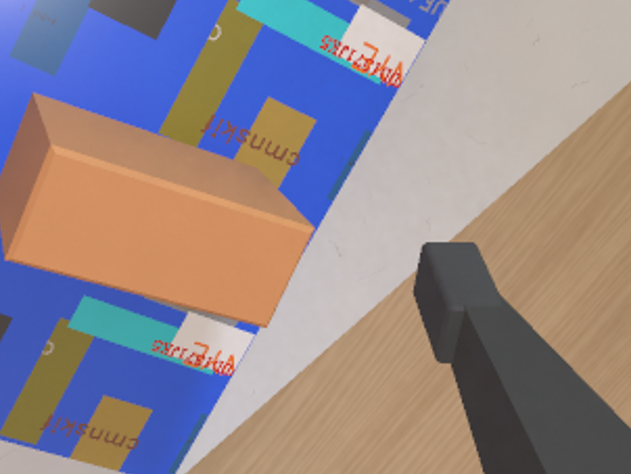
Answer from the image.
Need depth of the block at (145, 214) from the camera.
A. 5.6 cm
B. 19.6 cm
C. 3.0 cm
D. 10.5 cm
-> B. 19.6 cm
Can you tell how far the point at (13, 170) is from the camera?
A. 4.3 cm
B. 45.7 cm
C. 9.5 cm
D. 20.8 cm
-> D. 20.8 cm
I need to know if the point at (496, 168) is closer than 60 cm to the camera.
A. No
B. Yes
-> B. Yes
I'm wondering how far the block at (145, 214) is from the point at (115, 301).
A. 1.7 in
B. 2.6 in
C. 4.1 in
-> B. 2.6 in
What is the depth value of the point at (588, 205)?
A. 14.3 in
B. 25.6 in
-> A. 14.3 in
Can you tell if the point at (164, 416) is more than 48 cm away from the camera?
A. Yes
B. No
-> B. No
